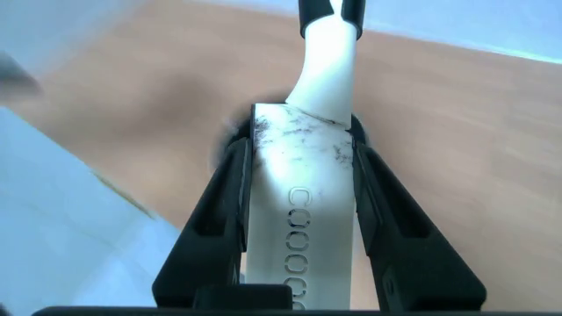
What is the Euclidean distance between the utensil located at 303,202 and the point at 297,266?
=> About 3 centimeters
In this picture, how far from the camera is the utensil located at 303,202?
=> About 12 centimeters
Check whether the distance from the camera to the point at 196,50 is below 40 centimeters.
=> No
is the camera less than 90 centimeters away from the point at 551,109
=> Yes
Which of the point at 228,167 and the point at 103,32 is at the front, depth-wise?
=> The point at 228,167
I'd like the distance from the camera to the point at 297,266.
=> About 12 centimeters
